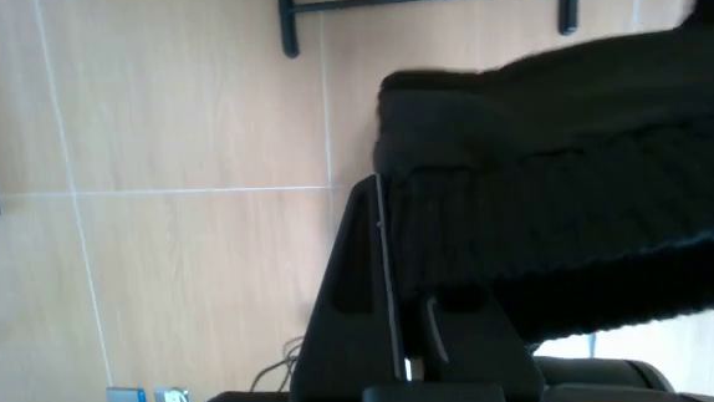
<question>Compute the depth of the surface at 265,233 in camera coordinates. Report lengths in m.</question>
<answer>1.281</answer>
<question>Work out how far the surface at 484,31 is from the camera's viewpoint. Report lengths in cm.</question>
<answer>112.2</answer>
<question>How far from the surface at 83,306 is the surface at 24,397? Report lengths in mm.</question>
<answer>464</answer>
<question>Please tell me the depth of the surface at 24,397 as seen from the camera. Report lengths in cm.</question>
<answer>147.5</answer>
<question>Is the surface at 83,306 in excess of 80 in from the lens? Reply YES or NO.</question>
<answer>NO</answer>
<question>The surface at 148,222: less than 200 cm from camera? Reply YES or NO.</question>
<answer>YES</answer>
